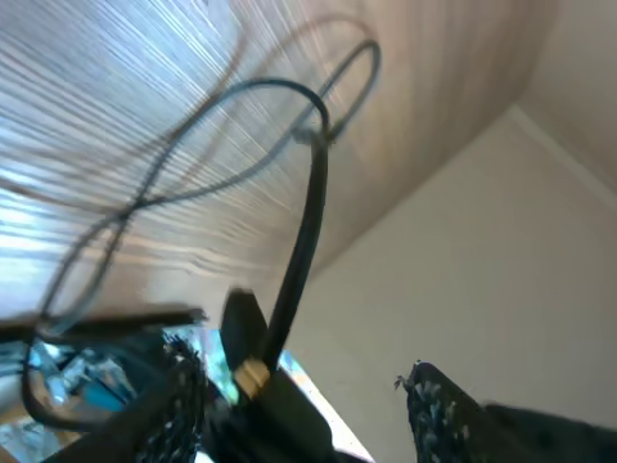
The nearer to the camera, of point x=10, y=364 and point x=548, y=193, is point x=10, y=364.
The z-distance from the camera to point x=343, y=323 is 100 cm.
The 3D distance between point x=541, y=245 and point x=548, y=193 comes to 12 cm.
From the viewpoint of this photo, point x=514, y=360 is 89 cm away.
The depth of point x=595, y=275 is 87 cm.
The distance separating point x=343, y=323 and point x=595, y=275 is roughly 55 cm.
